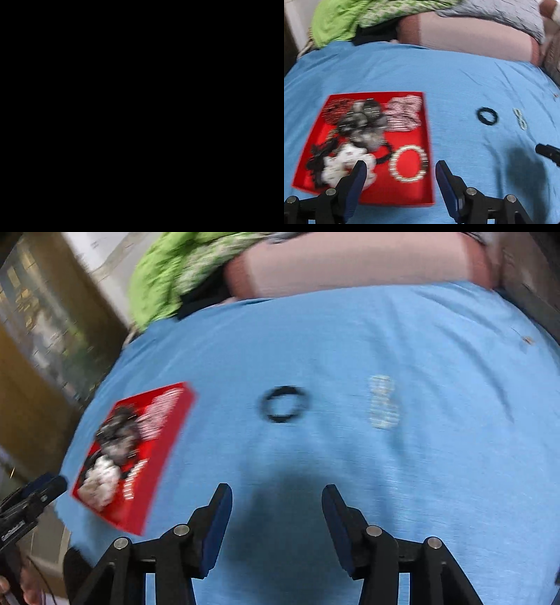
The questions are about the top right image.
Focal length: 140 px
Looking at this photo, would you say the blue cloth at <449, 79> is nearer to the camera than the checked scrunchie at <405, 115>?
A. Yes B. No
B
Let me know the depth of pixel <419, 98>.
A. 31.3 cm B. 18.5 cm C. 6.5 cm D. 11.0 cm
A
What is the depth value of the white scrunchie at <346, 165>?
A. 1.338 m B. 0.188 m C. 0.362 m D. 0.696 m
B
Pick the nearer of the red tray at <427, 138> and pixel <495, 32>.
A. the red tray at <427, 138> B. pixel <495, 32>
A
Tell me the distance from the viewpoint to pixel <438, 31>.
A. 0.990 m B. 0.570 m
B
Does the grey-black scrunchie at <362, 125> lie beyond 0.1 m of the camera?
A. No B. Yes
B
